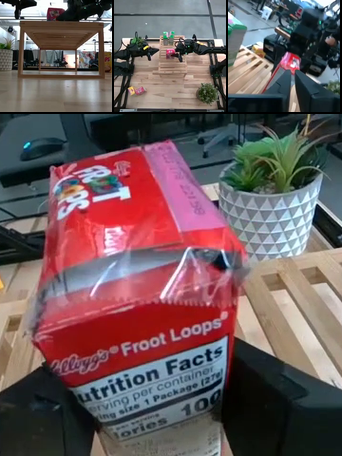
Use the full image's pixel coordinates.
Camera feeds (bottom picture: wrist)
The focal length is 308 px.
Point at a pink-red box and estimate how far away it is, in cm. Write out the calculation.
Position in the image: (136, 276)
Endpoints: (39, 283), (235, 312)
Span in pixels = √((235 − 39)² + (312 − 283)²) = 198 px
Real span ≈ 4.0 cm
Distance = focal length × real span / span in pixels = 308 × 4.0 / 198 = 6.2 cm
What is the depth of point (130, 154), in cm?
9.2
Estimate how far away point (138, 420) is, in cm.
7.6
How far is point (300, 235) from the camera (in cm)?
42.3
